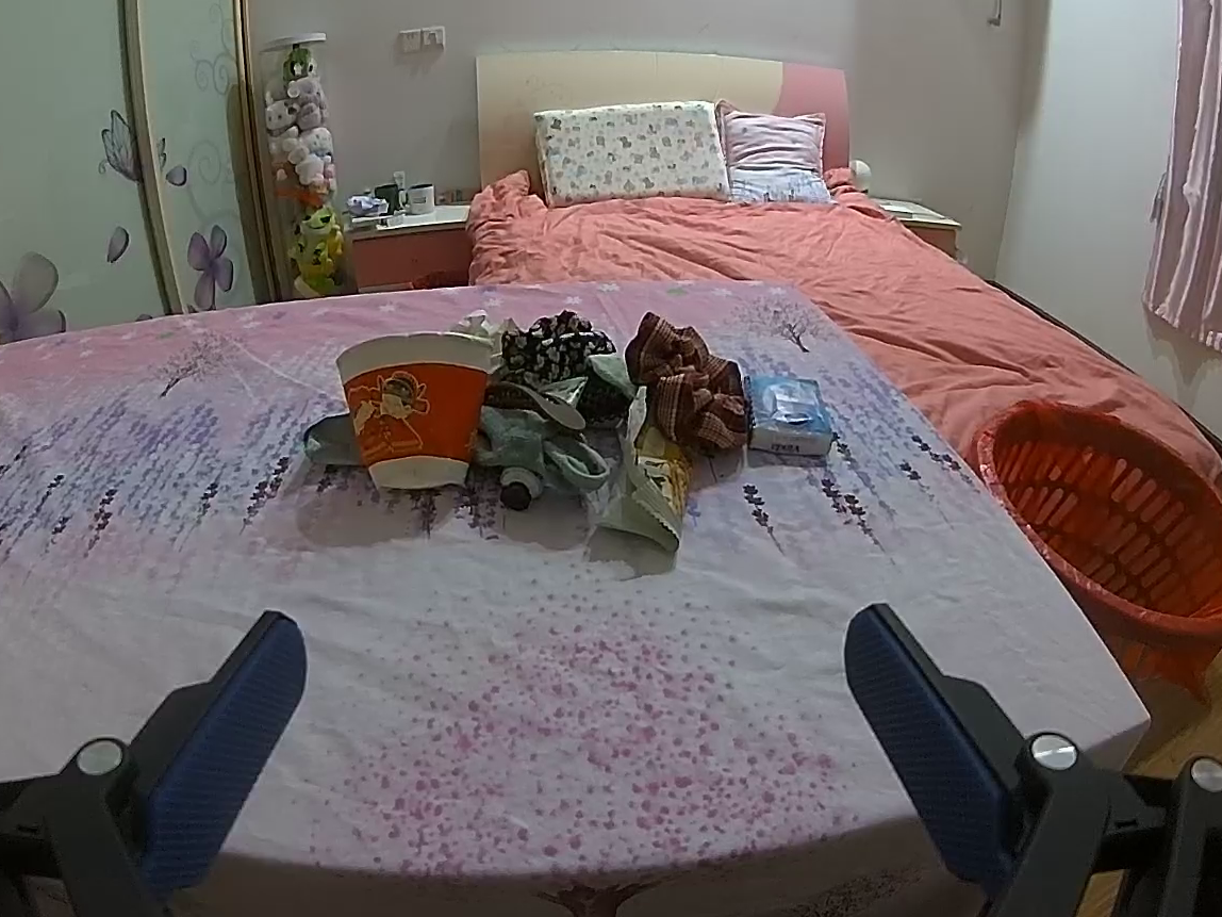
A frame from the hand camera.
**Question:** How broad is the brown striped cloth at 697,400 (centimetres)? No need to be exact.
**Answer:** Looks like 9 centimetres.

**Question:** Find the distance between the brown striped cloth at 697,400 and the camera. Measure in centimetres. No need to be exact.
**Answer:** It's 38 centimetres away.

